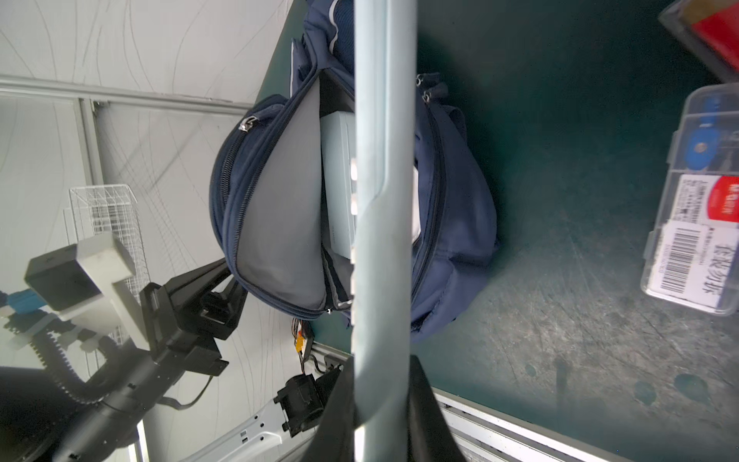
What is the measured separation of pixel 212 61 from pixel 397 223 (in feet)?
2.749

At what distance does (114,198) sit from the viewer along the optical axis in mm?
624

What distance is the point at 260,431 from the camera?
1.476 feet

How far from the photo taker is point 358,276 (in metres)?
0.071

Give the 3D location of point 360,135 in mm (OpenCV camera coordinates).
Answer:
(-5, -21, 67)

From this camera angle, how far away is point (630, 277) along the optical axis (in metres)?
0.199

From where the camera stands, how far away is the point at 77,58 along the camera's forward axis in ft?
1.875

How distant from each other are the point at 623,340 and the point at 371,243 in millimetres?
254

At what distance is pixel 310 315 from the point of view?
317mm

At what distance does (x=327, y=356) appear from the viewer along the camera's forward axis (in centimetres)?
64.6

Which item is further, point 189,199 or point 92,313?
point 189,199

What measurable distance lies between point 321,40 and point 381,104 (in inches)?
12.46

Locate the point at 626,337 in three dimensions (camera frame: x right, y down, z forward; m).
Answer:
(0.194, 0.085, 0.205)

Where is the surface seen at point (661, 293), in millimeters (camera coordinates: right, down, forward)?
(190, 45, 175)

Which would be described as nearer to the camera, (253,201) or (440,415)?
(440,415)

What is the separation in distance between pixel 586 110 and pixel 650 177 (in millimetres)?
65

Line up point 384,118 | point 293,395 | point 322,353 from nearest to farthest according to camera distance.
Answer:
point 384,118
point 293,395
point 322,353

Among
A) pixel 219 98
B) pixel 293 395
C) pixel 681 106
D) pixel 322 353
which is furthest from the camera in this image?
pixel 219 98

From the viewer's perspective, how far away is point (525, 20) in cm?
23.0

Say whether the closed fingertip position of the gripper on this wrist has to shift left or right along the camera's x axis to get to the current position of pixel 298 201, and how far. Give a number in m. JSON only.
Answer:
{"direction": "left", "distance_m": 0.086}

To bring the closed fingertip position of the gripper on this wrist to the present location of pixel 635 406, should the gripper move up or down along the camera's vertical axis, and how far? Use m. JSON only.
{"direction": "down", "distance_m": 0.087}

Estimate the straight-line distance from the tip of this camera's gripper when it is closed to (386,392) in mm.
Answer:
26

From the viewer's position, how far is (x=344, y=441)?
62 millimetres

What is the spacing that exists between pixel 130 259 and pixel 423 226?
0.247 meters

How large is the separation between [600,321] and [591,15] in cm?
22.7

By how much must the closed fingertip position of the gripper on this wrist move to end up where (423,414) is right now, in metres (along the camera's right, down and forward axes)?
(0.012, -0.004, -0.026)
